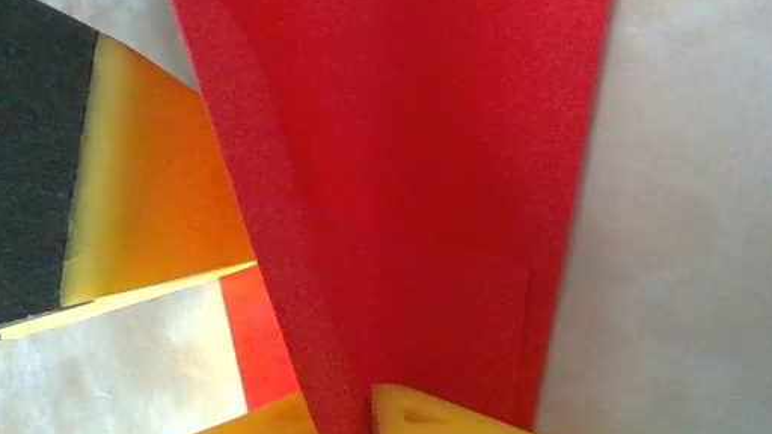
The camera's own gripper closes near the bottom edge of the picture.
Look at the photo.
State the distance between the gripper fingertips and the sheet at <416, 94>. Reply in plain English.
Measured at the fingertips, my distance to the sheet at <416, 94> is 5.3 cm.

